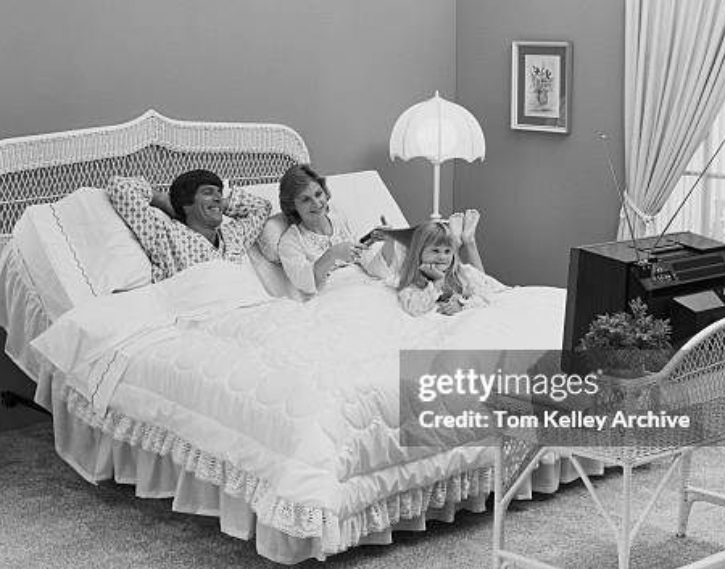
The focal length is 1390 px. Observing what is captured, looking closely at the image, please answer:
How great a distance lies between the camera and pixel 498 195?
6885 millimetres

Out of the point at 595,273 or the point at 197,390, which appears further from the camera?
the point at 197,390

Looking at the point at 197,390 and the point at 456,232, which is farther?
the point at 456,232

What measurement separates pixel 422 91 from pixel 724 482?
2.63m

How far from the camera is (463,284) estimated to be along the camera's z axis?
5213 millimetres

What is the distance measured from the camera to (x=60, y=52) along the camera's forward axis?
217 inches

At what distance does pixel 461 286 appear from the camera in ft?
17.1

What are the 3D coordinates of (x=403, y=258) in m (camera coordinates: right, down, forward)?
(0.16, -0.10, 5.40)

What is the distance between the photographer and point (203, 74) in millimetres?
5977

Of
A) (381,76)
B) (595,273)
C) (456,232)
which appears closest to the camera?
(595,273)

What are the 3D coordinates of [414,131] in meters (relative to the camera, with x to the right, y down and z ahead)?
(0.24, -0.69, 6.24)

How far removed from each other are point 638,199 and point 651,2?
0.87 meters

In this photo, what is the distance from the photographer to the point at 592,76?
6425 mm

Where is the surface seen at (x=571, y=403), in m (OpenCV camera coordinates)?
(0.54, 0.31, 3.59)

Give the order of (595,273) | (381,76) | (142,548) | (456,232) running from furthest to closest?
1. (381,76)
2. (456,232)
3. (142,548)
4. (595,273)

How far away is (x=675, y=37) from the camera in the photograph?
6.04 meters

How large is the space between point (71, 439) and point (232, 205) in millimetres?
1134

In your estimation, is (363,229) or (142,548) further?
(363,229)

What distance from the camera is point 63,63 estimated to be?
5.52 metres

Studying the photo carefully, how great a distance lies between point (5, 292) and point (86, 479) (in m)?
0.82

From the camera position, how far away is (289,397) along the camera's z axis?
4.08m

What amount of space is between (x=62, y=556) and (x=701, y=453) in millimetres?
2490

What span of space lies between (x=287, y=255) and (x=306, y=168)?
0.37m
